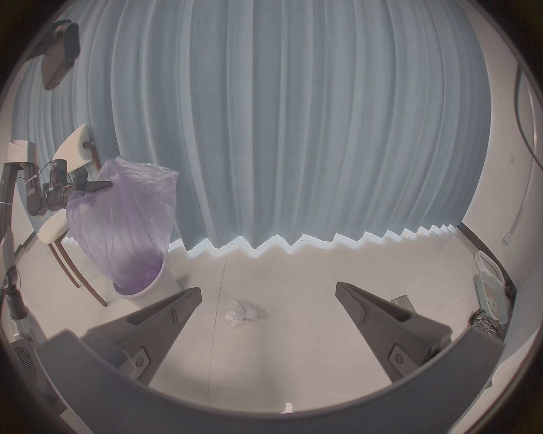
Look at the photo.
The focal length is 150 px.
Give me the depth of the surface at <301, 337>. Roughly 43.4cm from the viewpoint.
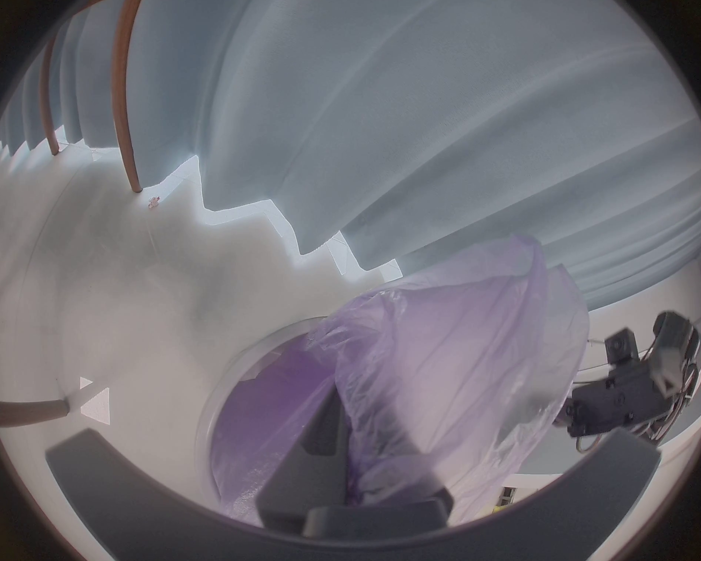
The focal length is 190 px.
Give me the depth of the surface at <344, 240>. Roughly 46.2cm from the viewpoint.
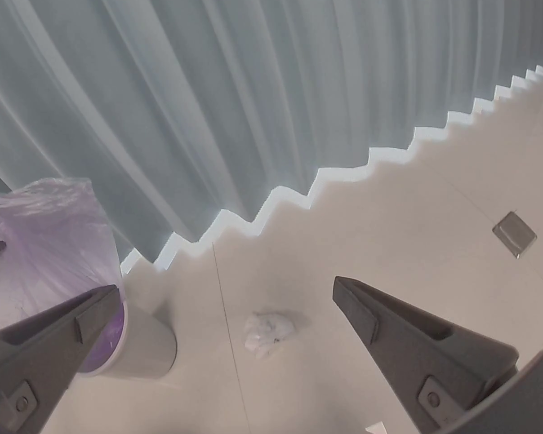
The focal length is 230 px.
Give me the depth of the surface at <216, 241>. Roughly 78.7cm from the viewpoint.
